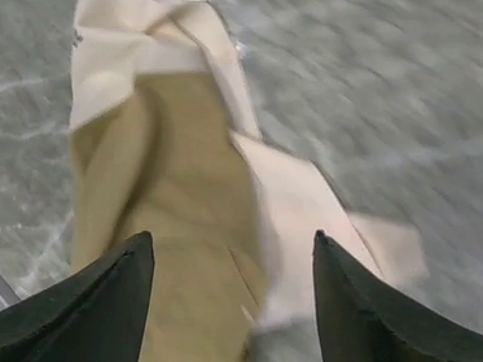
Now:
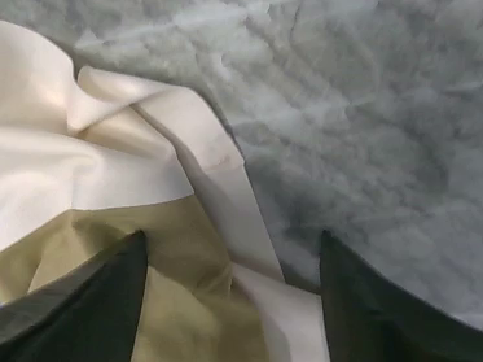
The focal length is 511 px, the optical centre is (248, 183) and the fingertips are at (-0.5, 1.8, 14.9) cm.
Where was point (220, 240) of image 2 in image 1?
[222, 111]
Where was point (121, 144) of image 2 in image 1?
[168, 40]
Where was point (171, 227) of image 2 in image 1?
[194, 94]
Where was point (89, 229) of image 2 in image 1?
[144, 91]
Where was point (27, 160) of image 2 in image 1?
[110, 50]
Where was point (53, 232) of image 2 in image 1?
[114, 118]
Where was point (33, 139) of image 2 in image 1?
[116, 34]
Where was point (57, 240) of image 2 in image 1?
[115, 125]
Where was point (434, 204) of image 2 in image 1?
[350, 74]
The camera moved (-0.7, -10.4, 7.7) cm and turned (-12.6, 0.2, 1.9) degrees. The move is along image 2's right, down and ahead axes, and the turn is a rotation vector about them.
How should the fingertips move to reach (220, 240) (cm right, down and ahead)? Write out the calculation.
Same point in image 1: (222, 111)
Lens distortion: small
Without the rotation = (222, 111) rotated by (12.6, -0.2, -1.9) degrees = (214, -8)
Shift in y = -8 - 240 = -248 px
Pixels from centre = -8 - 183 = -191 px
Depth = (focal length * move down - pixels from centre * move ahead) / shift = (511 * (-10.4) - (-191) * 7.7) / (-248) = (-5314.4 - (-1470.7)) / (-248) = -3843.7 / (-248) = 15.5 cm
Right of the camera = (x - centre x) * depth / focal length = (220 - 248) * 15.5 / 511 = -0.8 cm
Down from the camera = (y - centre y) * depth / focal length = (240 - 183) * 15.5 / 511 = 1.7 cm
From the fingertips = (right, down, depth) - fingertips = (-0.8, 1.7, 15.5) - (-0.5, 1.8, 14.9) = (-0.3, -0.1, 0.6) cm
If I closed now, would that point be between the fingertips? yes
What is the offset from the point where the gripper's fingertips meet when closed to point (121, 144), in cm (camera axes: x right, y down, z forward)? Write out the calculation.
Same point in image 1: (168, 40)
Lens distortion: small
Without the rotation = (168, 40) rotated by (12.6, -0.2, -1.9) degrees = (152, -88)
Shift in y = -88 - 144 = -232 px
Pixels from centre = -88 - 183 = -271 px
Depth = (focal length * move down - pixels from centre * move ahead) / shift = (511 * (-10.4) - (-271) * 7.7) / (-232) = (-5314.4 - (-2086.7)) / (-232) = -3227.7 / (-232) = 13.9 cm
Right of the camera = (x - centre x) * depth / focal length = (121 - 248) * 13.9 / 511 = -3.5 cm
Down from the camera = (y - centre y) * depth / focal length = (144 - 183) * 13.9 / 511 = -1.1 cm
From the fingertips = (right, down, depth) - fingertips = (-3.5, -1.1, 13.9) - (-0.5, 1.8, 14.9) = (-3.0, -2.9, -1.0) cm
If I closed now, would that point be between the fingertips? no
